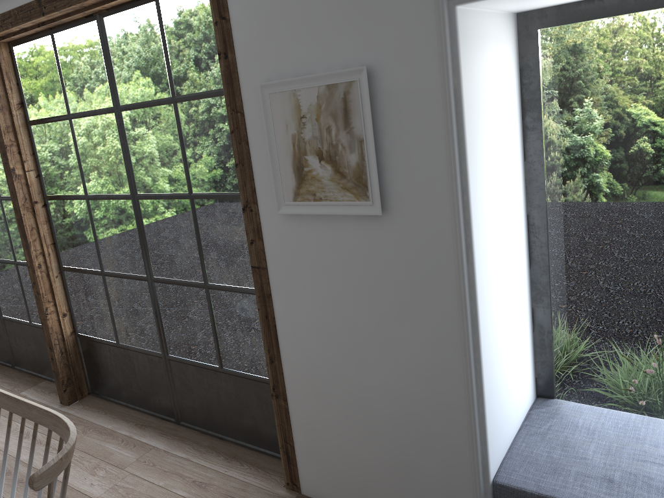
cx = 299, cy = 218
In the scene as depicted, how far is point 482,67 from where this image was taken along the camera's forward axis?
1.76 metres

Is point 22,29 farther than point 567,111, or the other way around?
point 22,29

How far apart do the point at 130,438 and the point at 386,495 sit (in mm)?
1518

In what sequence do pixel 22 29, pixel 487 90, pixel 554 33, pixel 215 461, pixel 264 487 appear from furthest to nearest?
1. pixel 22 29
2. pixel 215 461
3. pixel 264 487
4. pixel 554 33
5. pixel 487 90

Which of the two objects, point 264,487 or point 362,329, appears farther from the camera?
point 264,487

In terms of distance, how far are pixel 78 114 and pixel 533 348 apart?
2424mm

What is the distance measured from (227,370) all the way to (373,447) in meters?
0.88

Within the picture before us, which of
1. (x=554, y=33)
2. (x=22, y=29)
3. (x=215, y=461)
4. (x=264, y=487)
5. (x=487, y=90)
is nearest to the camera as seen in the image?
(x=487, y=90)

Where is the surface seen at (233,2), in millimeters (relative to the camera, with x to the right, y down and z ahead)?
(-232, -760, 2017)

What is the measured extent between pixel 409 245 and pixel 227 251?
38.7 inches

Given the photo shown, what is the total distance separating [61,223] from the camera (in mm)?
3310

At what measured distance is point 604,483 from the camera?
5.91 feet

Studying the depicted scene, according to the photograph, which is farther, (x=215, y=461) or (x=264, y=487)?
(x=215, y=461)

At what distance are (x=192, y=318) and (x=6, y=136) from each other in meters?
1.50

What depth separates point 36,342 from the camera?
152 inches

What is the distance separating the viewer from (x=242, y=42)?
2.04 m

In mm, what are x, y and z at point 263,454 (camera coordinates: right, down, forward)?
(-166, 1134, 2753)

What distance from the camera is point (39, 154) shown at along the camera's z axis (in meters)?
3.26

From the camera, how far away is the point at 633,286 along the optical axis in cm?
204

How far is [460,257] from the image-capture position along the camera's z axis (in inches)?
68.4

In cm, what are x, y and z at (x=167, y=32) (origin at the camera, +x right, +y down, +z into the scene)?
(-56, -79, 244)

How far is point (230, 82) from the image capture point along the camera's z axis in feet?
6.92

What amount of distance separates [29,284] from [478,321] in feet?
9.89
